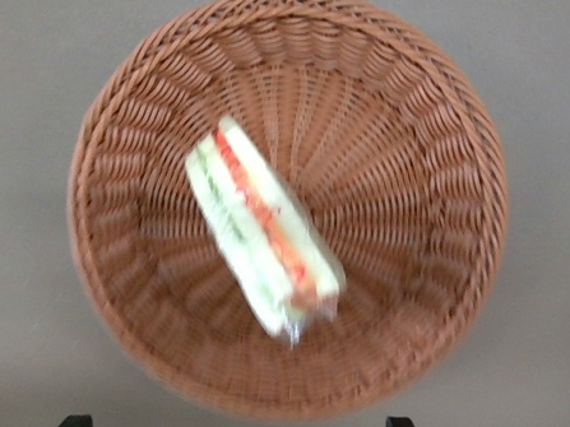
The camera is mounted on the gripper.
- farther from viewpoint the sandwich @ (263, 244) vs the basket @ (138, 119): the basket
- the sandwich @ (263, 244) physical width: 54 millimeters
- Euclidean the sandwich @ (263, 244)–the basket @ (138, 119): 129 millimeters
